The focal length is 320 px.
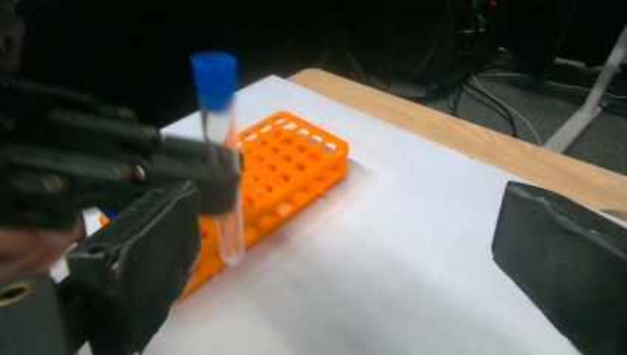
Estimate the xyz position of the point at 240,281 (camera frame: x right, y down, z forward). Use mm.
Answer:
(-67, 97, 298)

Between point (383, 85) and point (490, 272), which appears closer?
point (490, 272)

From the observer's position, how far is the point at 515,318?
24.6 centimetres

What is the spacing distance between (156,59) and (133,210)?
105.3cm

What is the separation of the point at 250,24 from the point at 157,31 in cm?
40.6

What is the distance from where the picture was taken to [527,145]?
1.380 ft

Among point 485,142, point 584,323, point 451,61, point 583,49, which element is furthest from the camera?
point 583,49

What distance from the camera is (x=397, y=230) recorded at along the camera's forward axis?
0.321 meters

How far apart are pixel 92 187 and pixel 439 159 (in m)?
0.359

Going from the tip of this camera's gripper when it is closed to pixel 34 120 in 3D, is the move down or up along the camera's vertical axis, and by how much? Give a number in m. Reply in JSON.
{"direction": "up", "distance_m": 0.032}

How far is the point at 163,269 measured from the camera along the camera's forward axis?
2.79 inches

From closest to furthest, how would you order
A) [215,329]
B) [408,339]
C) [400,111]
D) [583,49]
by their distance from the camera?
[408,339] < [215,329] < [400,111] < [583,49]

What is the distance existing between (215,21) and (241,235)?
1134 millimetres

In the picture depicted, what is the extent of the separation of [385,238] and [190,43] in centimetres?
100.4

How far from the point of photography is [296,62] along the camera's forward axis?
61.28 inches

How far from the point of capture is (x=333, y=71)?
1597mm

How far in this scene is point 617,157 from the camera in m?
1.208

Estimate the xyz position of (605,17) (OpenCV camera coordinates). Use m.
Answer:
(1.410, -0.770, 1.544)

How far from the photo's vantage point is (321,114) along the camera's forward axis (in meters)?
0.496

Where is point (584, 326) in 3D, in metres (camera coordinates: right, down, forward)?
(0.054, 0.030, 0.064)

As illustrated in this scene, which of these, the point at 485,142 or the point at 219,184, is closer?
the point at 219,184

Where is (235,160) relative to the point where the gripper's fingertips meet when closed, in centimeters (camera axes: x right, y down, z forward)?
(-4.4, -1.4, 3.4)

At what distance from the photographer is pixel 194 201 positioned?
0.083 metres

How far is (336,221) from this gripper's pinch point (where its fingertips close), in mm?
230

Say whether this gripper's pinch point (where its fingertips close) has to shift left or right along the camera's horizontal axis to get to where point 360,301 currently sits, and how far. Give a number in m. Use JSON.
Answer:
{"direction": "right", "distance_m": 0.031}
